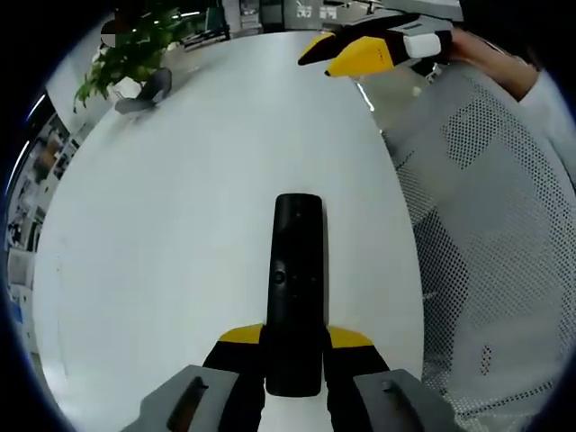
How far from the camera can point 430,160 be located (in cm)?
16.0

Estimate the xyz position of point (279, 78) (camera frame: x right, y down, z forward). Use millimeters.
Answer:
(-36, -295, 280)

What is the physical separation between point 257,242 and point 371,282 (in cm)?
9.5

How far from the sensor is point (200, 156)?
19.4cm

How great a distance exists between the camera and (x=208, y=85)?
293 millimetres

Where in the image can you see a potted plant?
(130, 54)

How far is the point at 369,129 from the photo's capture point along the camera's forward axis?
0.21m

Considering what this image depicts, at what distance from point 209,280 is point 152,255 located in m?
0.07

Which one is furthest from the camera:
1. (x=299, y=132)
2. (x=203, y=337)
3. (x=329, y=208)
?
(x=299, y=132)

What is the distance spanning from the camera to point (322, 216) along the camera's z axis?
0.475ft

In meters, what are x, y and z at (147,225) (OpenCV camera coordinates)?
(-0.164, -0.007, 0.159)

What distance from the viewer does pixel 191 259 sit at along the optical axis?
0.14m

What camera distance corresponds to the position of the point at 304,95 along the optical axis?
24.4cm

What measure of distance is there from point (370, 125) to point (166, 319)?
31.4 cm

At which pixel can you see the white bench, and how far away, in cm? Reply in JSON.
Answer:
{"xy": [180, 225], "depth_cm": 15.8}

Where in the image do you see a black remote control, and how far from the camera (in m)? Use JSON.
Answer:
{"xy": [296, 288], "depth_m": 0.115}

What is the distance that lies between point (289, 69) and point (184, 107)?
233 mm

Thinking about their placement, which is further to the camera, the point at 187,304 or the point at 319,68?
the point at 319,68

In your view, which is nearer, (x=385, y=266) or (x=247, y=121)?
(x=385, y=266)

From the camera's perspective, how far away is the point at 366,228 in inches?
6.08

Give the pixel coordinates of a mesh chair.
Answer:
(486, 225)
